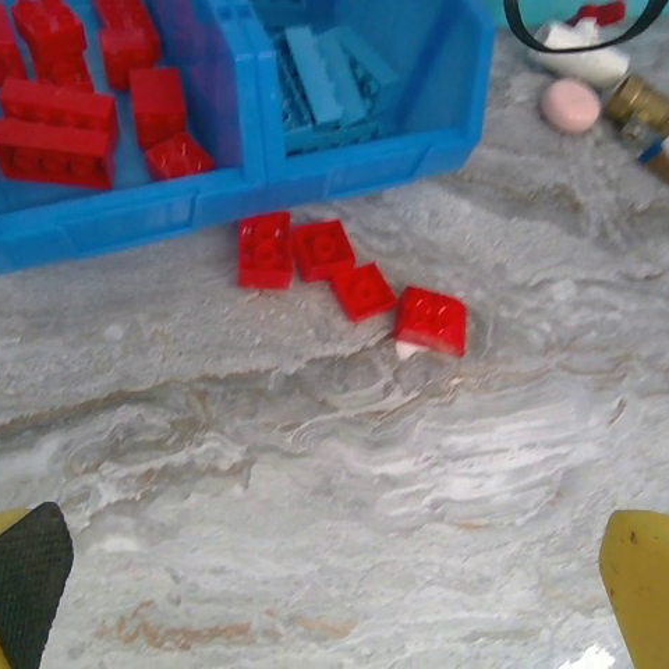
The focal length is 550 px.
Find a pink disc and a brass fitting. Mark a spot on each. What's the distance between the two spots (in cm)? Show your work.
Pink disc: at (570, 105), depth: about 45.1 cm
Brass fitting: at (644, 101), depth: about 45.5 cm
Gap across the image: about 6.4 cm
Depth gap = 45.5 - 45.1 = 0.4 cm
Straight-line distance = sqrt(gap across the image^2 + depth gap^2) = sqrt(6.4^2 + 0.4^2) = 6.4 cm
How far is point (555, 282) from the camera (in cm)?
39.7
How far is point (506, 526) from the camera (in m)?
0.316
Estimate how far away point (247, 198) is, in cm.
31.9
